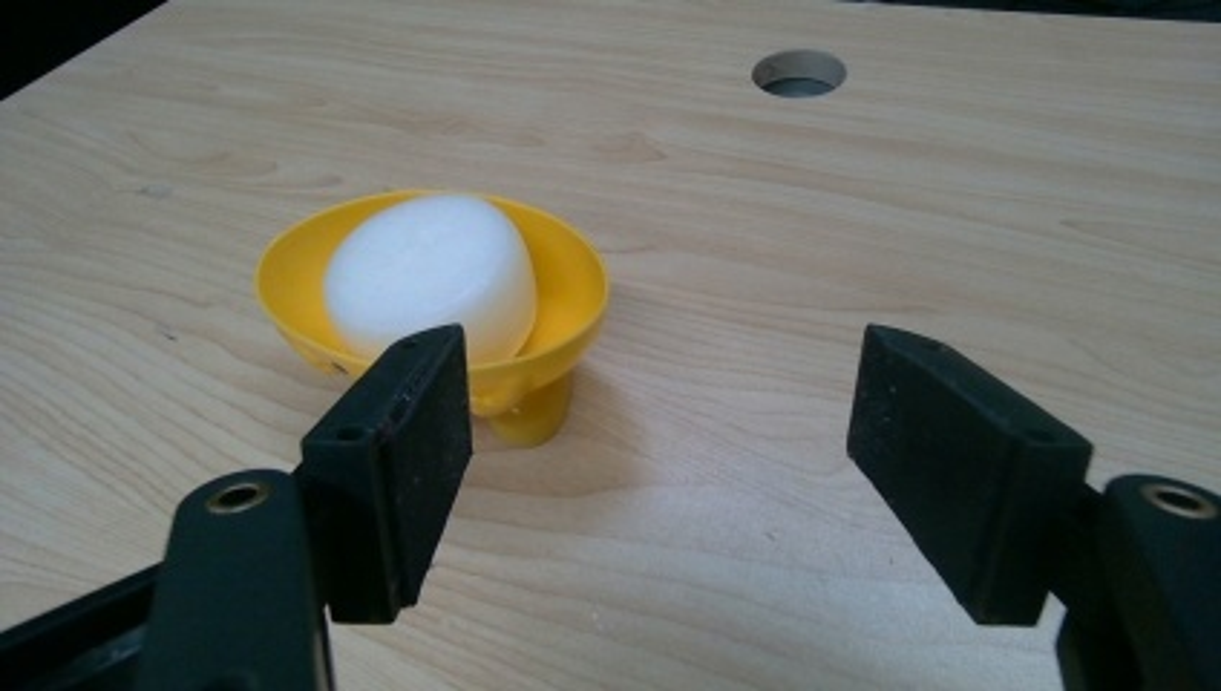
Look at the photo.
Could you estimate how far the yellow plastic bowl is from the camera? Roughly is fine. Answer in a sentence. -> The distance between the lens and the yellow plastic bowl is 19 centimeters.
